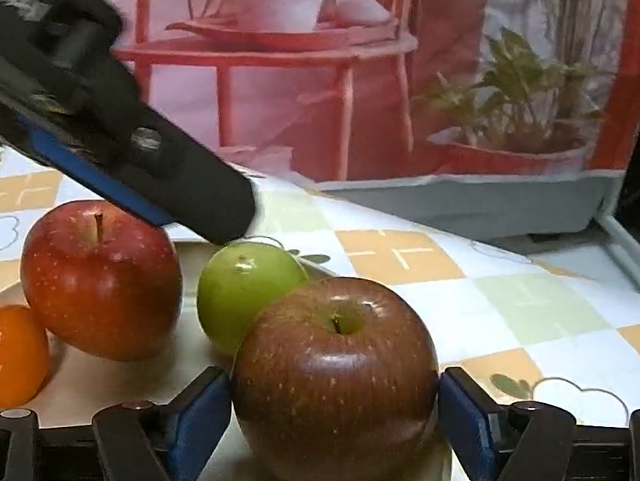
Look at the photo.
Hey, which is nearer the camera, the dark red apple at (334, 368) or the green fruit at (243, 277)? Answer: the dark red apple
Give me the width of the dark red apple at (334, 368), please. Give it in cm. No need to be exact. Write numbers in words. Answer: five centimetres
